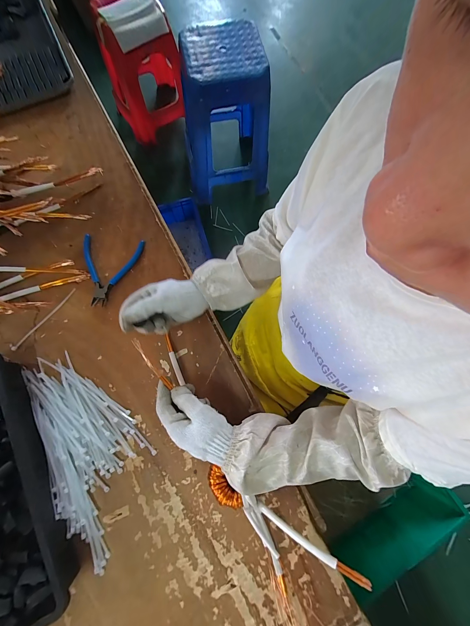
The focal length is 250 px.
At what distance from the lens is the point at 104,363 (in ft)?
1.469

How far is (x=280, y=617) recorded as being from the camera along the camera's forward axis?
0.362m

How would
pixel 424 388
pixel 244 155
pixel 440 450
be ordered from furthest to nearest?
pixel 244 155 → pixel 440 450 → pixel 424 388

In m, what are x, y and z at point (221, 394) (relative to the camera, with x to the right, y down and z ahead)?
(-0.024, 0.143, 0.437)

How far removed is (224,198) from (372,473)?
1328mm

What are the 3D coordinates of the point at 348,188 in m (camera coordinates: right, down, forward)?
(0.111, -0.122, 0.246)

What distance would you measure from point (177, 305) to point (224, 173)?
1041 millimetres

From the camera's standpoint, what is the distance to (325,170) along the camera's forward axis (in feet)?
0.894

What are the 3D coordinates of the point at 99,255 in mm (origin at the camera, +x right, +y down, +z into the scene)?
(-266, -112, 491)

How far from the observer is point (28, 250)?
48.0 cm

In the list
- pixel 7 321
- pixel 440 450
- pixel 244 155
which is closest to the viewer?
pixel 440 450

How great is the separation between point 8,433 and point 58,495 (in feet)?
0.398

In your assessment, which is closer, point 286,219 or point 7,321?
point 286,219

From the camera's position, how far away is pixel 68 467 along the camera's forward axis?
1.292 ft

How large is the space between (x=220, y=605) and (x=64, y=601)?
0.212m

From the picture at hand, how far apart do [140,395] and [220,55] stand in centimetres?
121.2

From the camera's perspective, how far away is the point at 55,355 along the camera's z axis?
1.484 ft

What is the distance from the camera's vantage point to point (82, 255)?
0.493m

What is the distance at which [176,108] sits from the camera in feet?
4.393

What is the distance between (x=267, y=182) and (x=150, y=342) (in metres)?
1.281

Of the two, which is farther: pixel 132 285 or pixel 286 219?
pixel 132 285

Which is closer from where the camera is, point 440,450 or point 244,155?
point 440,450

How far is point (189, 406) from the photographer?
0.348 m
